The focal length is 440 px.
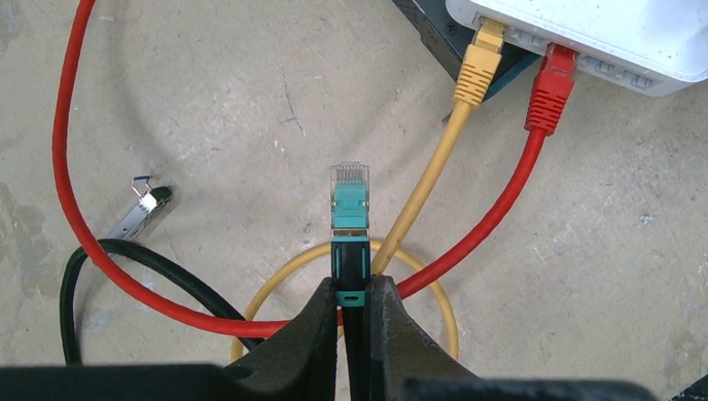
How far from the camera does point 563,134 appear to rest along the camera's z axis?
23.3cm

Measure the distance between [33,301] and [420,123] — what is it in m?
0.261

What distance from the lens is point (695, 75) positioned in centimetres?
15.2

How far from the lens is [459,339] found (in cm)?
25.4

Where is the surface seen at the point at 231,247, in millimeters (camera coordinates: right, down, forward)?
(-72, 28, 264)

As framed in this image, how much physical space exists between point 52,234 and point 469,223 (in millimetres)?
249

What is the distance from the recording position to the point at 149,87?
258mm

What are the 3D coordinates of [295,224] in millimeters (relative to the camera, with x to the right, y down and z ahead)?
(-33, 14, 258)

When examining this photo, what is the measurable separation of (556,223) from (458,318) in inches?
3.05

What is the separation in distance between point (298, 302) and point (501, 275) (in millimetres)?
119

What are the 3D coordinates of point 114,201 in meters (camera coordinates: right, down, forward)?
(-0.141, 0.000, 0.270)

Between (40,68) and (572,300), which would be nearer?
(572,300)

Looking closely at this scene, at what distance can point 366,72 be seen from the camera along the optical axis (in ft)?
0.793

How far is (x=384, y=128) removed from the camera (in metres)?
0.244

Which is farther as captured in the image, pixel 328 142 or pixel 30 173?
pixel 30 173

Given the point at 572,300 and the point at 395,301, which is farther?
the point at 572,300

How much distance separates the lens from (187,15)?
0.251 metres

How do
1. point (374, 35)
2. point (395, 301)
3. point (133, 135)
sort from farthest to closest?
point (133, 135), point (374, 35), point (395, 301)

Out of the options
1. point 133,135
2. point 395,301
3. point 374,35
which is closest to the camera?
point 395,301

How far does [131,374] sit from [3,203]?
1.024 feet

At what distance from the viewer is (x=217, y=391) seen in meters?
0.035

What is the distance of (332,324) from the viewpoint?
9.9 cm

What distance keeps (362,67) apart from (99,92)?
0.498 ft
